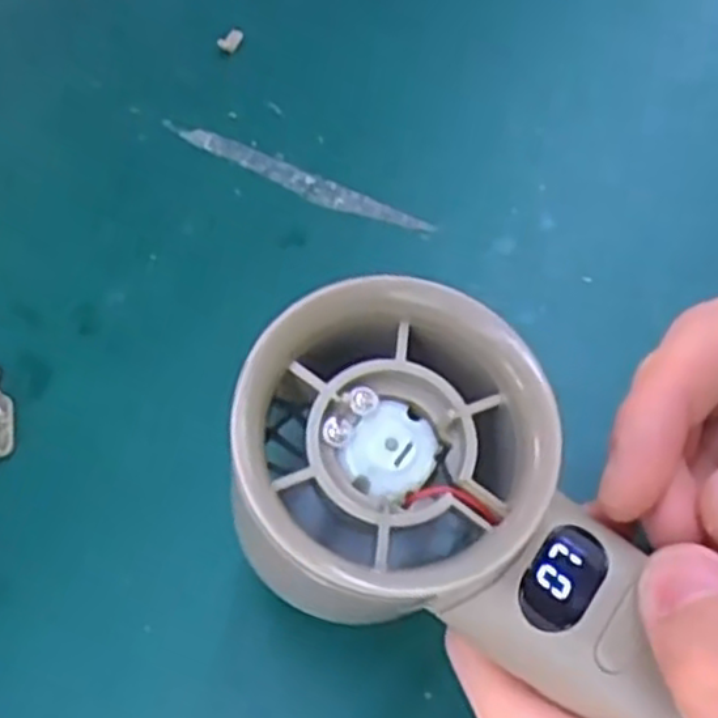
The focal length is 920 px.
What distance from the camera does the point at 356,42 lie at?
0.33 m

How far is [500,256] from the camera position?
28.4 centimetres

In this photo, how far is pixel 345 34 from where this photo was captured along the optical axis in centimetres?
33.5

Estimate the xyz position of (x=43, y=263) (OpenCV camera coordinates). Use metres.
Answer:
(-0.095, -0.028, 0.281)

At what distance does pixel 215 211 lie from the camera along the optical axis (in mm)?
294

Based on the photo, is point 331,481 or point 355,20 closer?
point 331,481

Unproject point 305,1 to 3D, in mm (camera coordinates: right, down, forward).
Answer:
(-19, -131, 345)

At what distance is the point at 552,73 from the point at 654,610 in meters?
0.22

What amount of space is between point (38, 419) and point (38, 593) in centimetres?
5.0

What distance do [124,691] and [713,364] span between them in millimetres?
152

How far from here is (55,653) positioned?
0.22 metres

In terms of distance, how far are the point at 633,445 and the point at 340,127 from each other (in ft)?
0.58

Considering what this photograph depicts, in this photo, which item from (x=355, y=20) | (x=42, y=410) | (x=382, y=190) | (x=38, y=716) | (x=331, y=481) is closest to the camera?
(x=331, y=481)

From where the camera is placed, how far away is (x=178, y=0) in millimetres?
348

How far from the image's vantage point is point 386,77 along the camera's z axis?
32.5cm

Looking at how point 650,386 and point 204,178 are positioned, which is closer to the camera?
point 650,386

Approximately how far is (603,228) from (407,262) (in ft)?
0.21

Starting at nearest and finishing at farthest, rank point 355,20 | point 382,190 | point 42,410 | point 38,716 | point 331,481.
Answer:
point 331,481
point 38,716
point 42,410
point 382,190
point 355,20

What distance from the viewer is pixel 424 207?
0.970ft

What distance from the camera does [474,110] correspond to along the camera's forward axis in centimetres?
32.0

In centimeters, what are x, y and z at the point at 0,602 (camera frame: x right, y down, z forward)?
(-8.8, 6.0, 22.7)

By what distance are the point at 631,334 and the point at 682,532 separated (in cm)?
10.4
